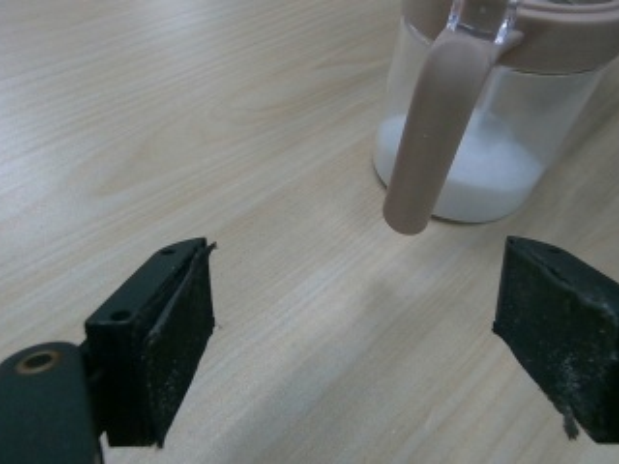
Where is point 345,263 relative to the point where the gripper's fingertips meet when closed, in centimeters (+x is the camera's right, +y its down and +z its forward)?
(0.2, 0.6, 6.1)

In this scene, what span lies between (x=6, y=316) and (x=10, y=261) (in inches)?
0.99

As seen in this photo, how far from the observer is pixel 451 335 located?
15.5cm

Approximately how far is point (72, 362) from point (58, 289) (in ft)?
0.366

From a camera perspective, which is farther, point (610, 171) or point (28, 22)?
point (28, 22)

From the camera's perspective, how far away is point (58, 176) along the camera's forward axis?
0.199 m

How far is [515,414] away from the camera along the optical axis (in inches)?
5.39

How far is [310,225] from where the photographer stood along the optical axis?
0.612ft

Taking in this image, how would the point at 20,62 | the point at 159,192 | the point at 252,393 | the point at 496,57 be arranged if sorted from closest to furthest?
the point at 496,57 < the point at 252,393 < the point at 159,192 < the point at 20,62

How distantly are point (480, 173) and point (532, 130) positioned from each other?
24 mm

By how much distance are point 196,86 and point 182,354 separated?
20.8 centimetres

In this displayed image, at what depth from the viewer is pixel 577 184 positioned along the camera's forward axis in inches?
8.36

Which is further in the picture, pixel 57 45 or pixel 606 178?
pixel 57 45

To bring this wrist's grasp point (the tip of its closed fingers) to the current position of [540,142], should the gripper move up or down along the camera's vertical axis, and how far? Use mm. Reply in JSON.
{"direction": "up", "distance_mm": 42}

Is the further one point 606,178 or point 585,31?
point 606,178

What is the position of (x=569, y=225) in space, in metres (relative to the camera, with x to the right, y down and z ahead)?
(0.123, -0.003, 0.193)

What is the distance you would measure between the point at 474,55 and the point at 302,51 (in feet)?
0.651

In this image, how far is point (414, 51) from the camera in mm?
151

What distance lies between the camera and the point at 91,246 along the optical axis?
0.570ft

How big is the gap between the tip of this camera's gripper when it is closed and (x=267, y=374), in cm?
5.7

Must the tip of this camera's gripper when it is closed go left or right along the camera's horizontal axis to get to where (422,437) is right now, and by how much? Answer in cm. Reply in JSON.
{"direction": "right", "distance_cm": 2.3}

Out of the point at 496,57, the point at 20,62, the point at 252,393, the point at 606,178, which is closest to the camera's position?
the point at 496,57

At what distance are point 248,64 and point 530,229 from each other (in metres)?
0.196

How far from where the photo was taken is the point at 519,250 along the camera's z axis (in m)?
0.088

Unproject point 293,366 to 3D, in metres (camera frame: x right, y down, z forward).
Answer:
(-0.006, 0.046, 0.145)

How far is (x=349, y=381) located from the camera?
5.60 inches

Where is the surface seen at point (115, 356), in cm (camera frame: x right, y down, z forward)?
(-3.1, 2.0, 6.7)
